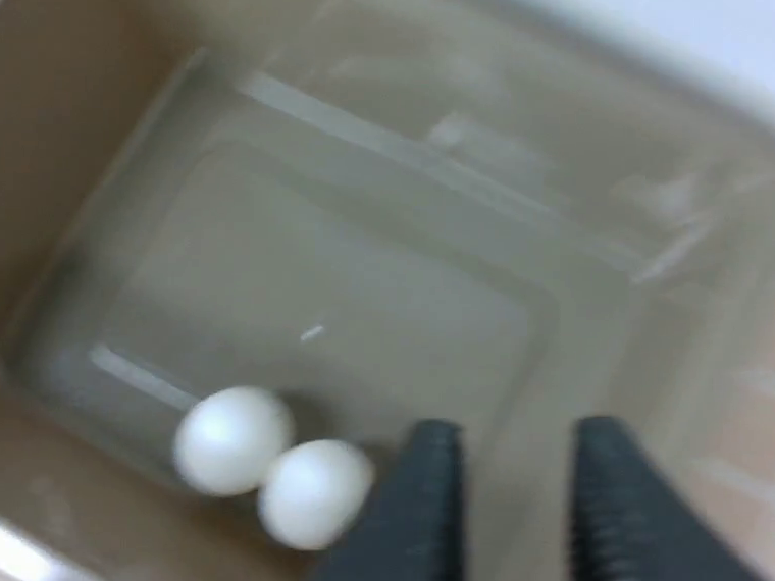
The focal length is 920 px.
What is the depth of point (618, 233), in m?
0.38
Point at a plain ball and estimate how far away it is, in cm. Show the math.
Pixel: (238, 427)
Edge pixels: (193, 487), (268, 391)
Size in pixels = √((268 − 193)² + (487 − 391)²) = 122 px
Physical size ≈ 4.5 cm
Depth = focal length × physical size / size in pixels = 920 × 4.5 / 122 = 33.9 cm
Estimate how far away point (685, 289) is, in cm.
35.8
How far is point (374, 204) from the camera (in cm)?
39.7
